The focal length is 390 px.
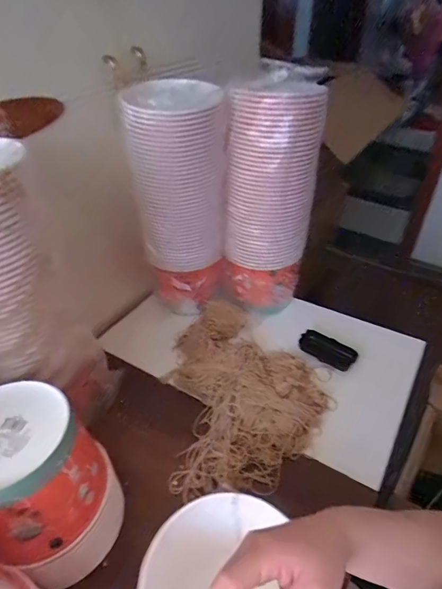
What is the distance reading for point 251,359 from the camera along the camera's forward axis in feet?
2.31

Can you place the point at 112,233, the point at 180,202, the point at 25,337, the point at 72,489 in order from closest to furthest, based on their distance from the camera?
the point at 72,489 → the point at 25,337 → the point at 180,202 → the point at 112,233

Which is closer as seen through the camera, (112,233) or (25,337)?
(25,337)

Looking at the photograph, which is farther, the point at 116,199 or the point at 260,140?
the point at 116,199

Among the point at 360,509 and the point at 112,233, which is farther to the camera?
the point at 112,233

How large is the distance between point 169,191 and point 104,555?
545 mm

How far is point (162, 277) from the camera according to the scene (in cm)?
79.2

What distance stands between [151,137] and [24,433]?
44.7cm

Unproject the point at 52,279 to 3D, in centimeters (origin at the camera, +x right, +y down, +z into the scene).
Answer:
(-34.0, -2.9, 79.5)

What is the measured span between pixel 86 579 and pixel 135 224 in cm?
55.8

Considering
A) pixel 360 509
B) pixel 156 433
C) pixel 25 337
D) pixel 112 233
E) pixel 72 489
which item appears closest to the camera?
pixel 360 509

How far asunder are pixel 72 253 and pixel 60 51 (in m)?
0.34

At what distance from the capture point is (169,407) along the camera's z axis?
0.67 meters

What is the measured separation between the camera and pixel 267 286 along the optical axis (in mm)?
802

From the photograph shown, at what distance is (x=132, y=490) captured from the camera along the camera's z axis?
579 millimetres

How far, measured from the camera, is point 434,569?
33.0cm

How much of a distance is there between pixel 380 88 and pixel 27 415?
47.0cm

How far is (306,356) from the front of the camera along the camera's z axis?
2.507 feet

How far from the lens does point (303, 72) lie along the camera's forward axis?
708 millimetres

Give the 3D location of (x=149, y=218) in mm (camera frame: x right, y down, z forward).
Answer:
(-136, -144, 745)

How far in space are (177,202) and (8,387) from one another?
401 millimetres

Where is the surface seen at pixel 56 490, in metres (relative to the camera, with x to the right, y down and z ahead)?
(-0.171, 0.203, 0.409)

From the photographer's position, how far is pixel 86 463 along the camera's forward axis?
0.46 m
